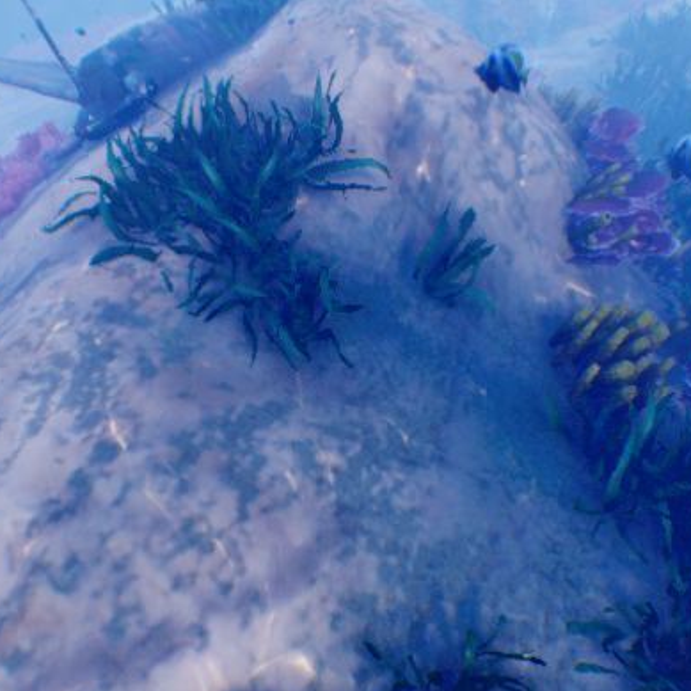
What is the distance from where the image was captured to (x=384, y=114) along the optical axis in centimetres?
697

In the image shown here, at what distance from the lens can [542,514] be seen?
532 centimetres

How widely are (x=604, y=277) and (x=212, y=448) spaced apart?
573cm

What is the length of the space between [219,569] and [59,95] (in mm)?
10861

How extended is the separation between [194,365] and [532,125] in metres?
5.42

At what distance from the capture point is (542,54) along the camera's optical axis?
61.5 ft

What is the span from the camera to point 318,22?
298 inches

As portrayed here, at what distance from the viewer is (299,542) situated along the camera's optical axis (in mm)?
4491

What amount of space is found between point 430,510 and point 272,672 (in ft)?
6.44

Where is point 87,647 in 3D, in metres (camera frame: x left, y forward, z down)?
(1.84, 3.79, 2.17)

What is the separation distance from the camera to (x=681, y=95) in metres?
13.3

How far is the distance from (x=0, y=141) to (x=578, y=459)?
17619mm

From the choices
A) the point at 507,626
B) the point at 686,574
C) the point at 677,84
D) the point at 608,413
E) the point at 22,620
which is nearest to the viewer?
the point at 22,620

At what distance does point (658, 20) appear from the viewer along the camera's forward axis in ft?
53.9

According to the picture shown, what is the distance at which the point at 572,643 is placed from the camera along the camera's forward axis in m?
4.63

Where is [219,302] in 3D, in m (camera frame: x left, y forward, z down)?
(1.30, 5.82, -0.41)

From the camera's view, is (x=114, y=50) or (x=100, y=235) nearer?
(x=100, y=235)

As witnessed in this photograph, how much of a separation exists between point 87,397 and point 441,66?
5752 millimetres

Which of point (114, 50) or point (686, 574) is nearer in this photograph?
point (686, 574)

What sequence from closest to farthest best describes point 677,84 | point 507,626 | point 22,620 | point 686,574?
point 22,620 < point 507,626 < point 686,574 < point 677,84

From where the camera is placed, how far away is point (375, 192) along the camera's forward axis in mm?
6804

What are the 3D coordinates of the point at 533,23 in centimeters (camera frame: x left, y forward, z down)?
(-614, 2015, -1045)

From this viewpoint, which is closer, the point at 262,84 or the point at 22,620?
the point at 22,620
